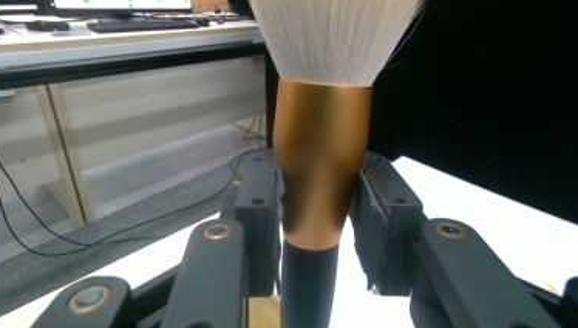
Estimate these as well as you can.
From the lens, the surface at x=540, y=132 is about 744 millimetres away.
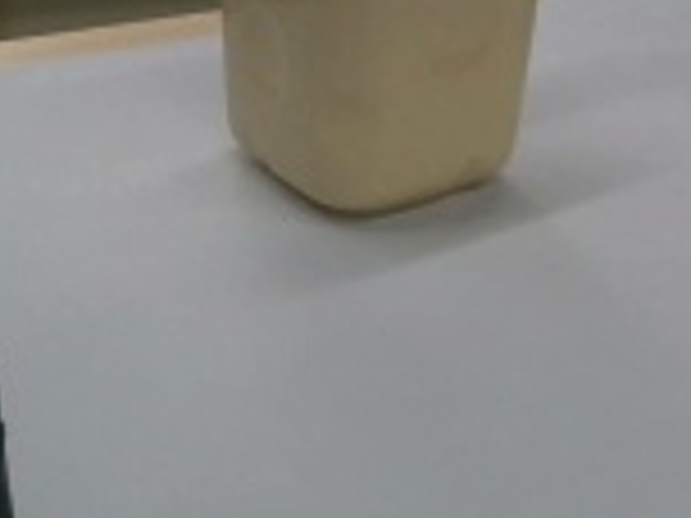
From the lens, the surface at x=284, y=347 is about 256 millimetres away.
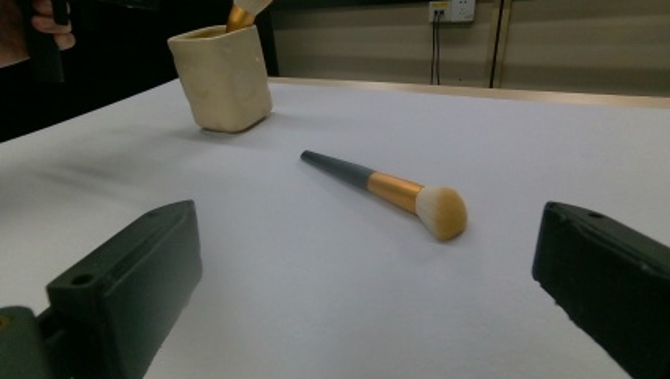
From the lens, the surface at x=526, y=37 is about 1264 millimetres away.
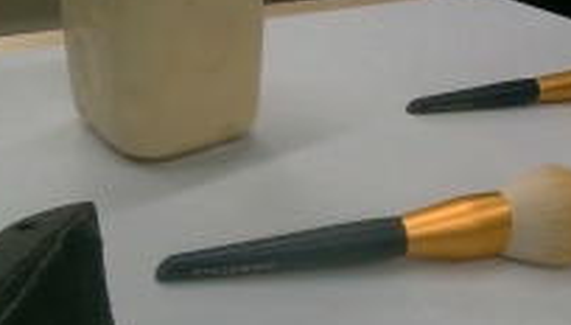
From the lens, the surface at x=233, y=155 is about 323 millimetres away.
